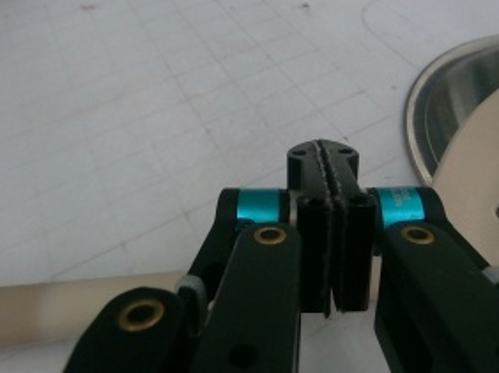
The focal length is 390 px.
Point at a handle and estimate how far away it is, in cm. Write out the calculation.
Location: (11, 320)
Edges: (41, 284), (46, 342)
Apparent size = sqrt((46 - 41)**2 + (342 - 284)**2) = 58 px
Actual size ~ 1.7 cm
Depth = focal length * actual size / apparent size = 390 * 1.7 / 58 = 11.4 cm
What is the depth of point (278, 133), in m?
0.162
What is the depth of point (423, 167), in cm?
14.4
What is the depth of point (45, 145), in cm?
16.5
